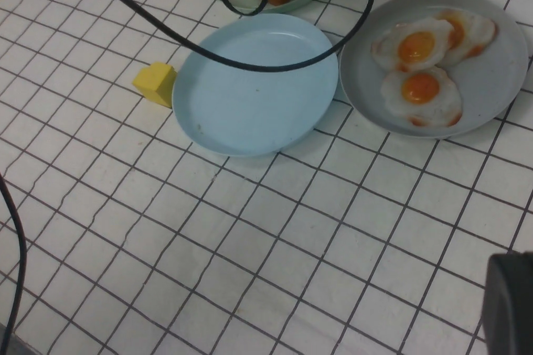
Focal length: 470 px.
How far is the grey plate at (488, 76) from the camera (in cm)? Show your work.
Real size ≈ 18.7 cm
Edges: (340, 63), (527, 63)
Size in the image = 527 − 340 = 187 px
Distance from the camera = focal length × real size ÷ size in the image = 470 × 18.7 ÷ 187 = 47.0 cm
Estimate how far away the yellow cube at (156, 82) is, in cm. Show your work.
Real size ≈ 4.4 cm
Edges: (150, 100), (163, 63)
Size in the image = √((163 − 150)² + (100 − 63)²) = 39 px
Distance from the camera = focal length × real size ÷ size in the image = 470 × 4.4 ÷ 39 = 53.0 cm
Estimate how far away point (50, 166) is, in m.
0.55
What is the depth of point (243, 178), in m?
0.49
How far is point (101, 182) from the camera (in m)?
0.53
